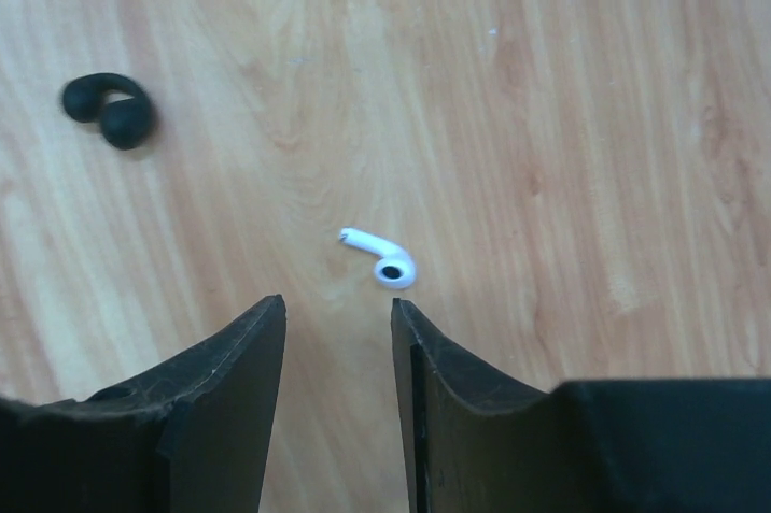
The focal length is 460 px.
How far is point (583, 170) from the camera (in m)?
0.198
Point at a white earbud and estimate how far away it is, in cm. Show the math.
Location: (393, 269)
Opposite edges: (357, 229), (409, 284)
Size in the image = sqrt((409 - 357)^2 + (284 - 229)^2) = 76 px
Real size ≈ 3.0 cm
Depth = focal length * real size / size in the image = 460 * 3.0 / 76 = 18.2 cm
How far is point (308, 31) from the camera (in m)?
0.167
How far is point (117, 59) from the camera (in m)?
0.153
